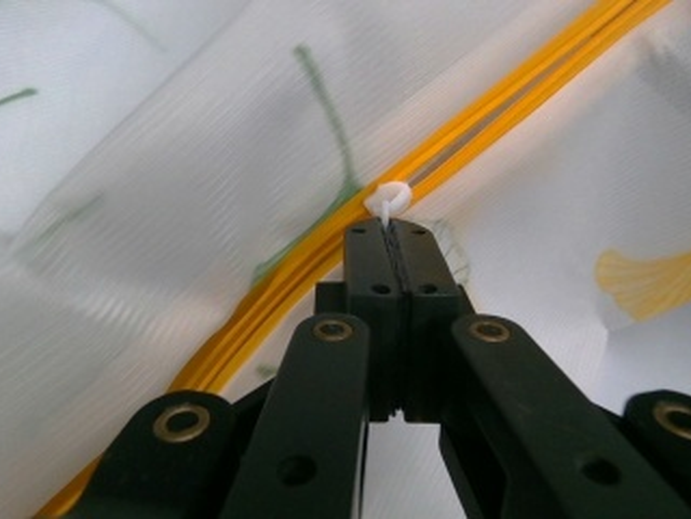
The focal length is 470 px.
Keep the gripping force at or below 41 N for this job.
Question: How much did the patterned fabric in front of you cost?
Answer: Can't tell from a photo.

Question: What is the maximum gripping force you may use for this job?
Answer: The maximum gripping force is 41 N.

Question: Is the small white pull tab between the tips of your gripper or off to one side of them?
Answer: Between

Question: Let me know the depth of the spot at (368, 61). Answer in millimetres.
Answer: 129mm

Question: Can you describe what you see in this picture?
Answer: My black gripper is at a small white pull on a yellow zipper, which runs diagonally across white fabric printed with green stems and a yellow leaf shape.

